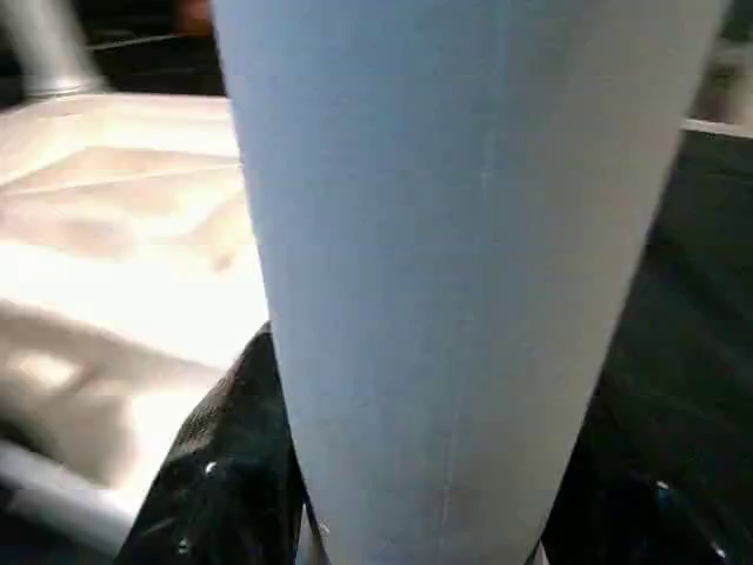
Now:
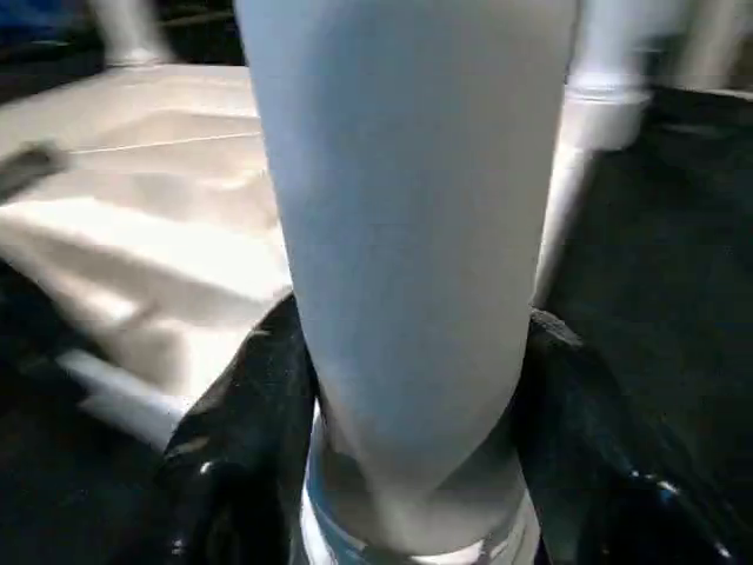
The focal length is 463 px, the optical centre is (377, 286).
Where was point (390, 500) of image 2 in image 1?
out of view
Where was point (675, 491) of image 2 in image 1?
on the gripper
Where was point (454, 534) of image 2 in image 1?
out of view
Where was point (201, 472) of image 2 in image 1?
on the gripper
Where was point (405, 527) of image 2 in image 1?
out of view
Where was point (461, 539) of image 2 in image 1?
out of view
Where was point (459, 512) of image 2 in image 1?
out of view
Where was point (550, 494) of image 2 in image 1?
on the gripper
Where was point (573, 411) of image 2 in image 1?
on the gripper
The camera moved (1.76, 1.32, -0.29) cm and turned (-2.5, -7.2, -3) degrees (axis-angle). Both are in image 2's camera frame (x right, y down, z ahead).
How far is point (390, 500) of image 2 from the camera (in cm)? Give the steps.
In image 1: out of view, so can't triangulate
Estimated depth: about 9.3 cm
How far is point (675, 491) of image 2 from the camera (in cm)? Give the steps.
In image 1: it moves with the camera, so can't triangulate
Estimated depth: about 5.8 cm
